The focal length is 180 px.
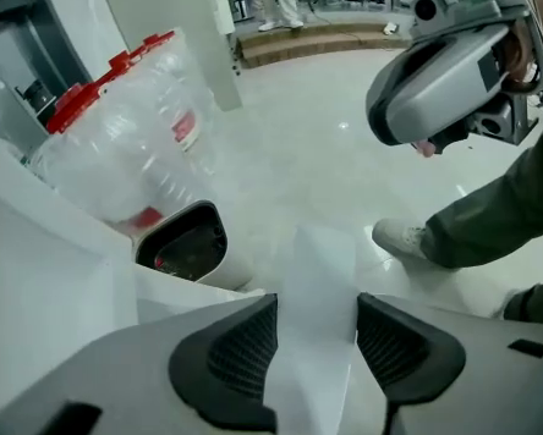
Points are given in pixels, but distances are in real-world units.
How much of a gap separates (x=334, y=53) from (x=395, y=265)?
1.740 m

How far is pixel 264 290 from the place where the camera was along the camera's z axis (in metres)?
0.486

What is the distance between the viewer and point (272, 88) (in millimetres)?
1011

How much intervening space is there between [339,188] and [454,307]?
478 millimetres

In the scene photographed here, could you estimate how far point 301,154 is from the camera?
67.0 centimetres

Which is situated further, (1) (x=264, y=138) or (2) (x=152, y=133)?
(1) (x=264, y=138)

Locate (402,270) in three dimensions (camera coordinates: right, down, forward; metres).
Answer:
(0.329, 0.145, 0.388)

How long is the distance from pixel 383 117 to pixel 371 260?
44.7cm

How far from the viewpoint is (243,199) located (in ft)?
2.098

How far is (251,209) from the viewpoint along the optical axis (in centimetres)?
61.3

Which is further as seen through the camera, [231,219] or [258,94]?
[258,94]

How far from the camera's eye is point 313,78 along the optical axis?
973mm

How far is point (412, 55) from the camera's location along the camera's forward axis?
78 mm

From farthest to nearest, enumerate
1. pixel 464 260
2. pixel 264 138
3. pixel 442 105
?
pixel 264 138
pixel 464 260
pixel 442 105

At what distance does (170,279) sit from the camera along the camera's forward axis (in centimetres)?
22.7

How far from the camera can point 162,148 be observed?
0.404 m

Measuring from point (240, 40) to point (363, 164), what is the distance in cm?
172.6

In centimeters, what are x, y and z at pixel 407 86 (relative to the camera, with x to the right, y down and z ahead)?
(6.0, -6.1, 5.8)

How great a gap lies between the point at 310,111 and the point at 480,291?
0.962 meters

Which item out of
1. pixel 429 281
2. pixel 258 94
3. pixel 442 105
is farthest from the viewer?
pixel 258 94

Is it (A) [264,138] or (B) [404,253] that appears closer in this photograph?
(B) [404,253]

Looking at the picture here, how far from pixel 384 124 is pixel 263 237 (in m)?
0.504

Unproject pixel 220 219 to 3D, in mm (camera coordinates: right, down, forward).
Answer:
(-105, 4, 388)
